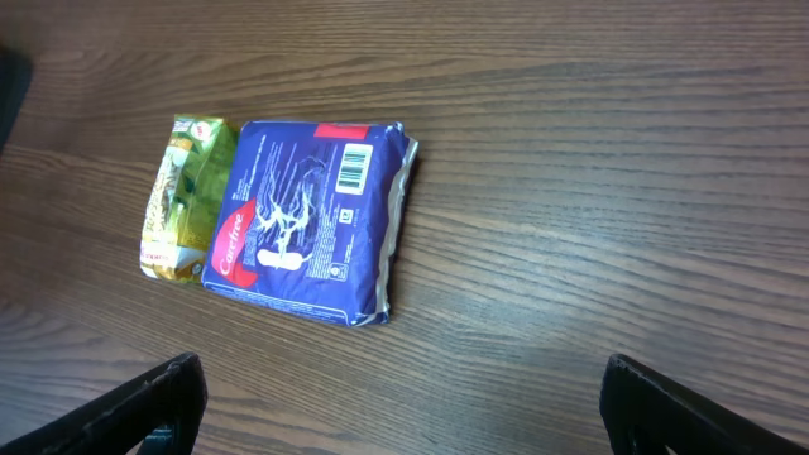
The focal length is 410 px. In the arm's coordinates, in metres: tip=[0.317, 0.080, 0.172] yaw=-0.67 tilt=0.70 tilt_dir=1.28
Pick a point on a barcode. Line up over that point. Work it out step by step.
Barcode: at (355, 163)
Spot straight below the gripper: (485, 337)
Offset right in the picture ≈ -0.071 m
Offset up in the picture ≈ 0.106 m
Picture right, in the arm's axes = (cos(yaw), sin(yaw)) = (cos(-0.67), sin(-0.67)) = (0.784, -0.621)
Picture up, in the arm's axes = (-sin(yaw), cos(yaw)) = (0.621, 0.784)
Move = offset right × picture right + offset up × picture up = -0.071 × (0.784, -0.621) + 0.106 × (0.621, 0.784) = (0.010, 0.127) m
Goal = tip + move = (0.317, 0.080) + (0.010, 0.127) = (0.327, 0.207) m
Length of the move = √(0.010² + 0.127²) = 0.127 m
Lined up before moving (within 0.02 m)? 0.127 ≥ 0.02, so no
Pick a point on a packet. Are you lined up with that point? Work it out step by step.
Packet: at (310, 216)
Spot straight below the gripper: (485, 337)
Offset right in the picture ≈ -0.099 m
Offset up in the picture ≈ 0.073 m
Picture right, in the arm's axes = (cos(yaw), sin(yaw)) = (cos(-0.67), sin(-0.67)) = (0.784, -0.621)
Picture up, in the arm's axes = (-sin(yaw), cos(yaw)) = (0.621, 0.784)
Move = offset right × picture right + offset up × picture up = -0.099 × (0.784, -0.621) + 0.073 × (0.621, 0.784) = (-0.032, 0.119) m
Goal = tip + move = (0.317, 0.080) + (-0.032, 0.119) = (0.285, 0.199) m
Length of the move = √((-0.032)² + 0.119²) = 0.123 m
Lined up (within 0.02 m)? 0.123 ≥ 0.02, so no
